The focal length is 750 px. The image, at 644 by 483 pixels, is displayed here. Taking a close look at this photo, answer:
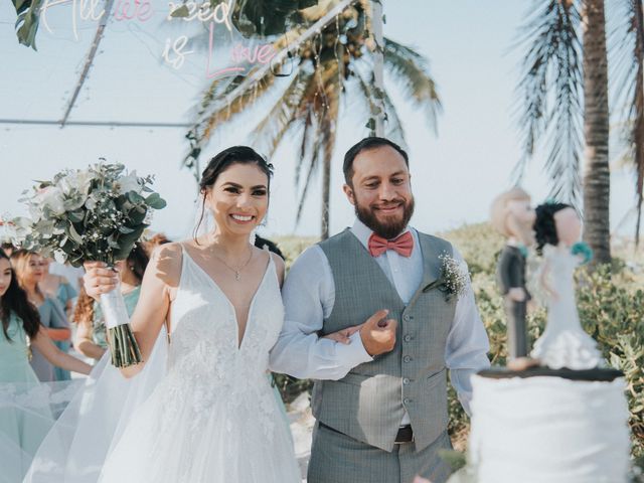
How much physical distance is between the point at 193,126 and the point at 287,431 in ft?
11.0

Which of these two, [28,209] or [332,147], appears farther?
[332,147]

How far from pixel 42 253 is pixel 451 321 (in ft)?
5.08

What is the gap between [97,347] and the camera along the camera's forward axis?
5.26 meters

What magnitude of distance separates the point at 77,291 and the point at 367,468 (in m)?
6.22

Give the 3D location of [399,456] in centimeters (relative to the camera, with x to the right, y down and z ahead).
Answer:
(28, 77, 269)

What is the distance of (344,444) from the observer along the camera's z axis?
8.95 ft

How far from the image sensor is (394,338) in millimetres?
2574

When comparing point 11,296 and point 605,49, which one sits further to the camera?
point 605,49

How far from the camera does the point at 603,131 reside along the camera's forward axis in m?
6.16

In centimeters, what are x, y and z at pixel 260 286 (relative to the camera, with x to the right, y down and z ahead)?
(-24, 17, 288)

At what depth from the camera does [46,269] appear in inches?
235

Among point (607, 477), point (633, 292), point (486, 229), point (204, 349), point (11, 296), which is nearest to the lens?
point (607, 477)

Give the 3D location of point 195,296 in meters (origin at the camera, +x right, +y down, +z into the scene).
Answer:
(-0.46, 0.20, 2.70)

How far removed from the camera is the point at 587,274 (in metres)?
5.91

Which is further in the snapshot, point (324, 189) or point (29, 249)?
point (324, 189)

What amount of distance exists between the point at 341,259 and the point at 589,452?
4.90 feet

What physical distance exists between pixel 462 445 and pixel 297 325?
3.13 metres

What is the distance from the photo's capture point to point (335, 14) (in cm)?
550

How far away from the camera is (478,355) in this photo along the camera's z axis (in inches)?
112

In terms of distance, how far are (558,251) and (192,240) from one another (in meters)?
1.70

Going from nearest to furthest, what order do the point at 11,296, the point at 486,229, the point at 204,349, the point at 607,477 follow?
1. the point at 607,477
2. the point at 204,349
3. the point at 11,296
4. the point at 486,229

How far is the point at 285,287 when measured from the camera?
296 cm
